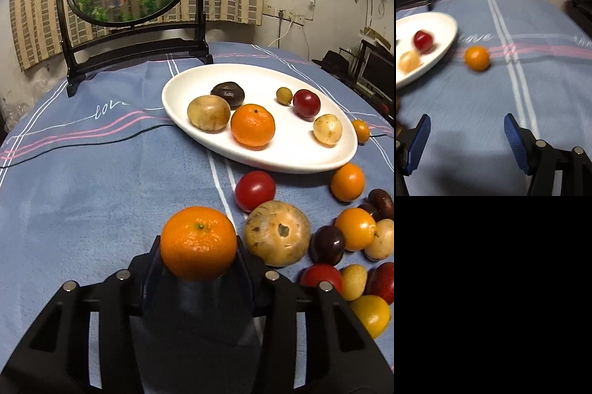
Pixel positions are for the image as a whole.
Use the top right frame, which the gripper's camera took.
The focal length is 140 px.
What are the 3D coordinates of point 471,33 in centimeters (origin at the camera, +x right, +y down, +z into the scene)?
(-4.3, -13.3, 26.1)

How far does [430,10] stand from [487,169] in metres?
0.49

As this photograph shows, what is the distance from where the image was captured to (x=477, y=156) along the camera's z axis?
5.39 inches

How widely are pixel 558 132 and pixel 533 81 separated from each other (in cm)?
7.9

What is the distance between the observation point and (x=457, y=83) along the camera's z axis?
19.1 cm

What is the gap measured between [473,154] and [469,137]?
0.02 meters

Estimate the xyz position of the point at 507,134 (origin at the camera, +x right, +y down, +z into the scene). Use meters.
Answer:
(0.012, 0.032, 0.118)

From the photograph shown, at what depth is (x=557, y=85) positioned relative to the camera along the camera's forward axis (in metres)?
0.19

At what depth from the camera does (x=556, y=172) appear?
0.12 m

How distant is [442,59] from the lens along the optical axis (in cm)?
21.7

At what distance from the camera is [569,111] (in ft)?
0.54

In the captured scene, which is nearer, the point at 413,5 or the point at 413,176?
the point at 413,176

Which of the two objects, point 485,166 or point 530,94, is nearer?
point 485,166

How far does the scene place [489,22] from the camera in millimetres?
281

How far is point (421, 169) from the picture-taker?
0.400 ft

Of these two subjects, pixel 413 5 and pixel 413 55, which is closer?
pixel 413 55

